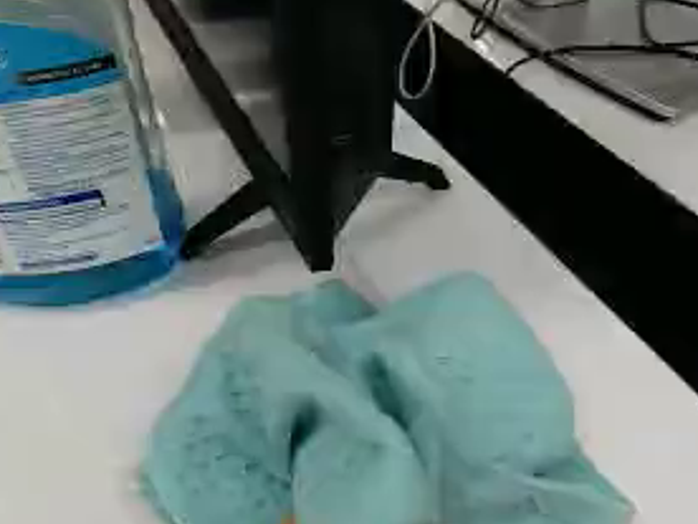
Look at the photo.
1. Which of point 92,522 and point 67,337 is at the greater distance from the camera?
Point 67,337.
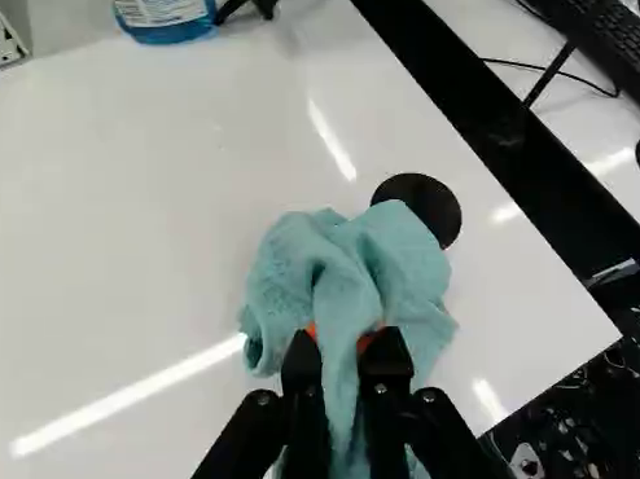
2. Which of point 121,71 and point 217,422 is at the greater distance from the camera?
Point 121,71.
